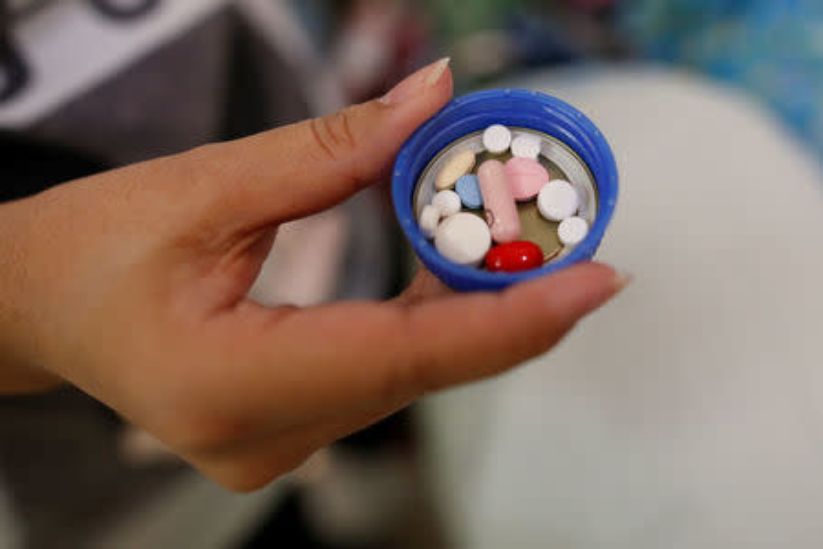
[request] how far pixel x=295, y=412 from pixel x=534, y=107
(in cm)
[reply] 9.2 centimetres.
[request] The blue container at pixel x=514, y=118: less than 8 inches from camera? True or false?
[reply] False.
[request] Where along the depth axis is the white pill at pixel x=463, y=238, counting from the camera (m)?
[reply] 0.252 metres.
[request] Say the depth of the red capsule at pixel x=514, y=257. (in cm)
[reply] 24.6 centimetres.
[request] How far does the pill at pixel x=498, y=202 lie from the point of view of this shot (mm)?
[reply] 252 millimetres.
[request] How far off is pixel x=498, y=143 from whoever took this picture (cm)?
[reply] 26.3 centimetres.
